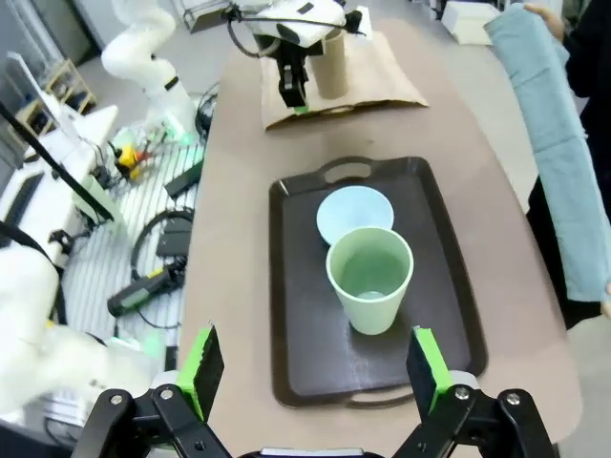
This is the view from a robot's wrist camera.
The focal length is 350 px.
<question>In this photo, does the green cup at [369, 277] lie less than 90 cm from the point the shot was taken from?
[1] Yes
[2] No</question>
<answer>[1] Yes</answer>
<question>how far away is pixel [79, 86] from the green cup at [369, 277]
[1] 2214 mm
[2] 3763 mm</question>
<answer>[2] 3763 mm</answer>
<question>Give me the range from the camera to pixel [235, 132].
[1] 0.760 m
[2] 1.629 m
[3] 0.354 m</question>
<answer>[1] 0.760 m</answer>
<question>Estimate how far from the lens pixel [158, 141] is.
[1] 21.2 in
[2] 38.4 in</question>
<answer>[2] 38.4 in</answer>
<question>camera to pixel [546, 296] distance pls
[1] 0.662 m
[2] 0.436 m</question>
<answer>[2] 0.436 m</answer>
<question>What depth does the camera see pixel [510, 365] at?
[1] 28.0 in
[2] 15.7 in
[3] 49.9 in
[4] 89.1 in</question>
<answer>[2] 15.7 in</answer>
